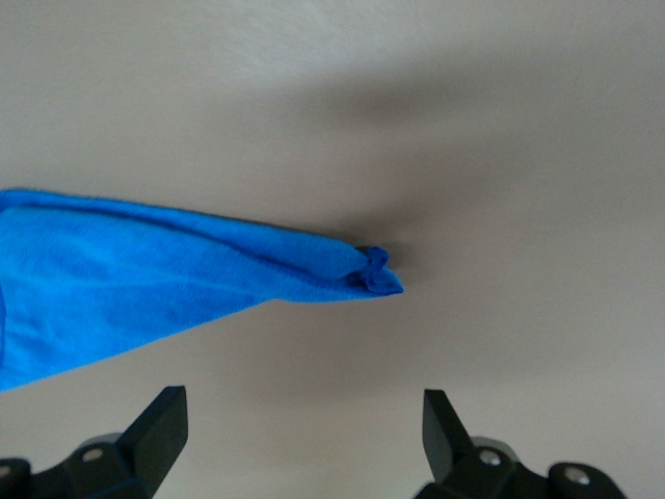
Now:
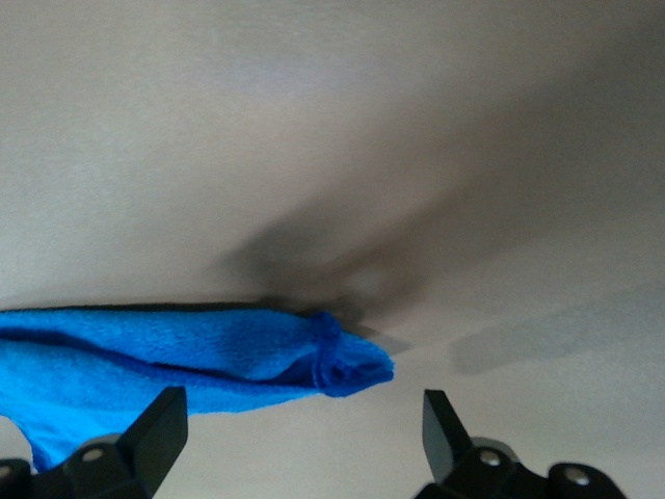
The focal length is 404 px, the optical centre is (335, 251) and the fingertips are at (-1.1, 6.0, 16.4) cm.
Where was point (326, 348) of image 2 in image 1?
[378, 265]
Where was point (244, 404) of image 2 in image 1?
[308, 295]
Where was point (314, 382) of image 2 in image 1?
[367, 286]
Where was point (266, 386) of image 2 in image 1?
[331, 283]
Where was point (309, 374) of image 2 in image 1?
[363, 281]
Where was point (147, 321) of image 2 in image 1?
[260, 228]
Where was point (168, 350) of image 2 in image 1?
[276, 247]
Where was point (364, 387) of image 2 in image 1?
[386, 295]
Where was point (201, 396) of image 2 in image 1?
[285, 282]
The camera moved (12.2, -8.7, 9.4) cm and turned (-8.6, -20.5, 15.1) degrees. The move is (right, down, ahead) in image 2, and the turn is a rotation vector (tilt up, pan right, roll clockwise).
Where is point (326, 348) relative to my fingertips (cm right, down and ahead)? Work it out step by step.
In image 1: (378, 265)
Lens distortion: small
Without the rotation = (378, 265) rotated by (8.6, 20.5, -15.1) degrees = (531, 168)
Shift in x = 531 - 326 = 205 px
Pixels from centre = 531 - 335 = 196 px
Depth = (focal length * move right - pixels from centre * move ahead) / shift = (404 * 12.2 - 196 * 9.4) / 205 = (4928.8 - 1842.4) / 205 = 3086.4 / 205 = 15.1 cm
Right of the camera = (x - centre x) * depth / focal length = (326 - 335) * 15.1 / 404 = -0.3 cm
Down from the camera = (y - centre y) * depth / focal length = (348 - 251) * 15.1 / 404 = 3.6 cm
From the fingertips = (right, down, depth) - fingertips = (-0.3, 3.6, 15.1) - (-1.1, 6.0, 16.4) = (0.8, -2.4, -1.3) cm
Between the fingers? no
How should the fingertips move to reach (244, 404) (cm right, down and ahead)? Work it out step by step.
In image 1: (308, 295)
Lens distortion: small
Without the rotation = (308, 295) rotated by (8.6, 20.5, -15.1) degrees = (459, 221)
Shift in x = 459 - 244 = 215 px
Pixels from centre = 459 - 335 = 124 px
Depth = (focal length * move right - pixels from centre * move ahead) / shift = (404 * 12.2 - 124 * 9.4) / 215 = (4928.8 - 1165.6) / 215 = 3763.2 / 215 = 17.5 cm
Right of the camera = (x - centre x) * depth / focal length = (244 - 335) * 17.5 / 404 = -3.9 cm
Down from the camera = (y - centre y) * depth / focal length = (404 - 251) * 17.5 / 404 = 6.6 cm
From the fingertips = (right, down, depth) - fingertips = (-3.9, 6.6, 17.5) - (-1.1, 6.0, 16.4) = (-2.8, 0.6, 1.1) cm
Between the fingers? maybe
